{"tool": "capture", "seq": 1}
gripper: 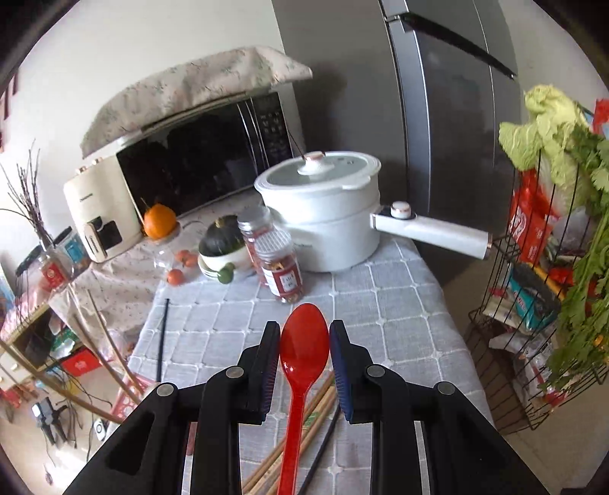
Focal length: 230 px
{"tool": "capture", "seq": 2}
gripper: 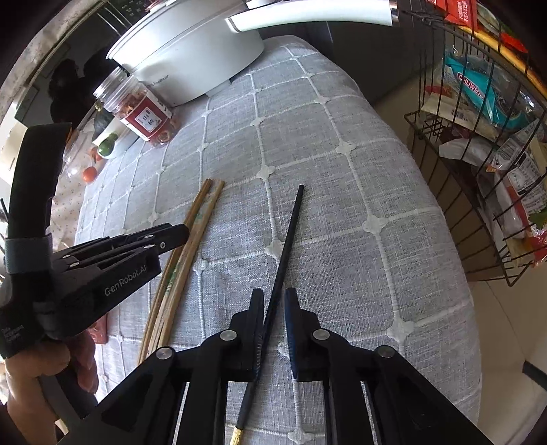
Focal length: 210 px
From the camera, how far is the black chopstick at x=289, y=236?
0.152 m
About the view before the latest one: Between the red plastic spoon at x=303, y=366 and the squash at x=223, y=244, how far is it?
0.393 m
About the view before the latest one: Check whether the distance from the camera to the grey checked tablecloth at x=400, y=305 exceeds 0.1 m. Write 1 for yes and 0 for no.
1
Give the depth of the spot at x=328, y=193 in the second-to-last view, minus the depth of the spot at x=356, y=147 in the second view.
0.181 m
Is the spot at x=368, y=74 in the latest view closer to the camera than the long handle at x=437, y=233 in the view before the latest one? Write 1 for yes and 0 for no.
0
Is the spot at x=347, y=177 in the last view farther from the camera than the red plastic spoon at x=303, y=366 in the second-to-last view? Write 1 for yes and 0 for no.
1
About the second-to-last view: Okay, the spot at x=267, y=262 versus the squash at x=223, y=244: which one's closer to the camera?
The spot at x=267, y=262
